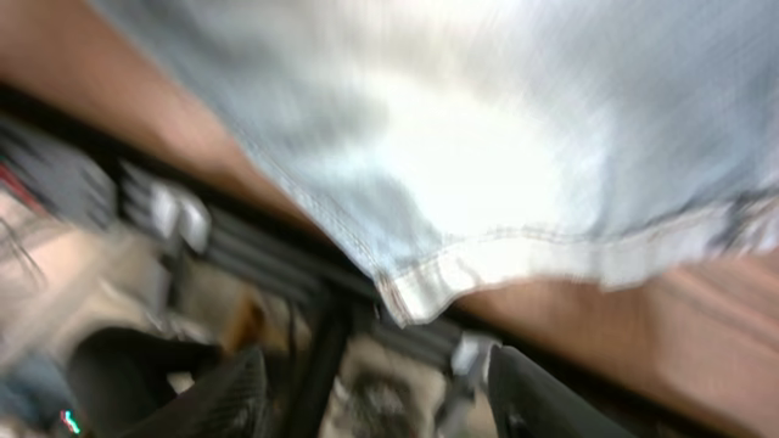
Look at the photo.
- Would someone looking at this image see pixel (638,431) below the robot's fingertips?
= yes
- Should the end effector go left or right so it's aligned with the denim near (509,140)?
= right
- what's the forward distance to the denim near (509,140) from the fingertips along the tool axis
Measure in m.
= 0.104
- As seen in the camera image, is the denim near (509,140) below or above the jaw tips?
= above
